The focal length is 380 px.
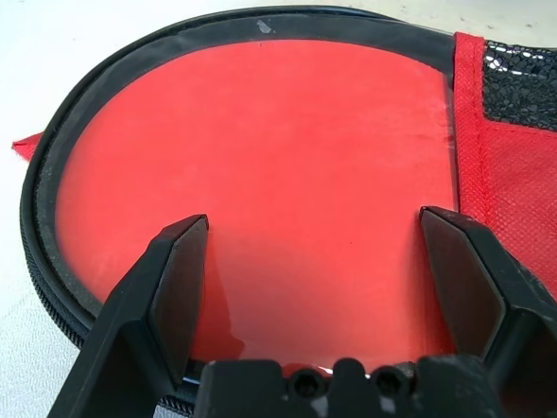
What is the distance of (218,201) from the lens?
0.130 m

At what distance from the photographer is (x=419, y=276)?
0.370 feet

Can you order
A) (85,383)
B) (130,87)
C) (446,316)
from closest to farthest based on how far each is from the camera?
(85,383) → (446,316) → (130,87)

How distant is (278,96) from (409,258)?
0.086 m

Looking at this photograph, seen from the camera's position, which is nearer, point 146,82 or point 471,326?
point 471,326

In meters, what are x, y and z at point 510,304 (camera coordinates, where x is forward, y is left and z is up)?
(0.072, -0.046, -0.019)

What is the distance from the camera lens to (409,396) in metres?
0.058

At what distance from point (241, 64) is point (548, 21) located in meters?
0.180

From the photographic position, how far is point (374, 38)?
17.4 centimetres

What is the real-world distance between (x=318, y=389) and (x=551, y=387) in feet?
0.142

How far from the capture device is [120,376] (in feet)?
0.234

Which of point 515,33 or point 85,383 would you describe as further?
point 515,33

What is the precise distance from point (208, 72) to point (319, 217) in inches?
3.43

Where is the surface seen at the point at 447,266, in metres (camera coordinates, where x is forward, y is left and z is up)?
(0.100, -0.046, -0.016)

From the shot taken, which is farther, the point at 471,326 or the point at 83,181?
the point at 83,181

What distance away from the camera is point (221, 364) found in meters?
0.065

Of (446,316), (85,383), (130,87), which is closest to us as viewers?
(85,383)

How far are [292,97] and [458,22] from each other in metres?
0.124

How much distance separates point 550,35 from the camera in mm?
203

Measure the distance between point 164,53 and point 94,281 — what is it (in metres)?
0.109

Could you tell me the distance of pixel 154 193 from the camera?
0.434 feet

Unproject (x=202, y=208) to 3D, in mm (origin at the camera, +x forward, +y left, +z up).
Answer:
(129, 26, 0)

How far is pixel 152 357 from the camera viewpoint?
0.080 m
